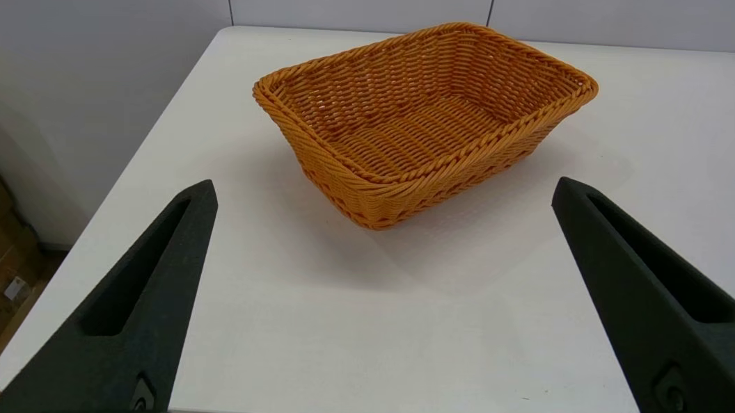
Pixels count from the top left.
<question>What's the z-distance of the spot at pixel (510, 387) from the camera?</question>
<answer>The spot at pixel (510, 387) sits about 30.5 centimetres away.</answer>
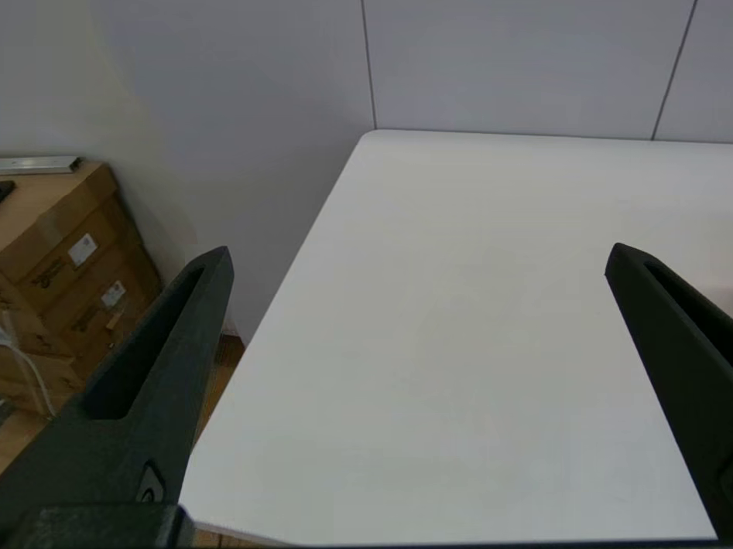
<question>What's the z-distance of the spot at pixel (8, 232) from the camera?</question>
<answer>The spot at pixel (8, 232) sits about 93.1 centimetres away.</answer>
